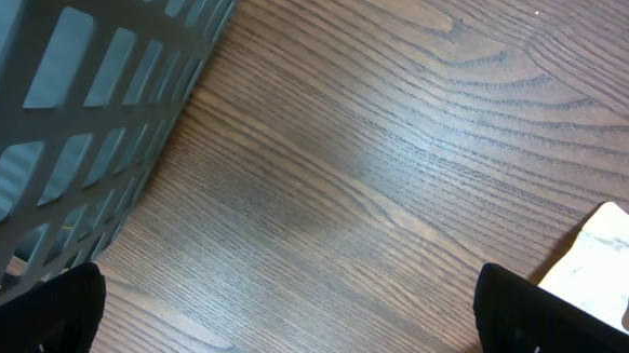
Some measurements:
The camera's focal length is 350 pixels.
[request] The grey basket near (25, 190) left of the gripper?
[reply] yes
[request] Tell me how much farther the gripper must advance to line up with the grey basket. Reply in plain English.
[reply] Roughly 0.016 m ahead of the tips.
[request] Estimate the vertical offset, in the end effector's frame, from the end-effector axis to the grey basket. Reply in plain English.
[reply] Nudge it 0.020 m up.
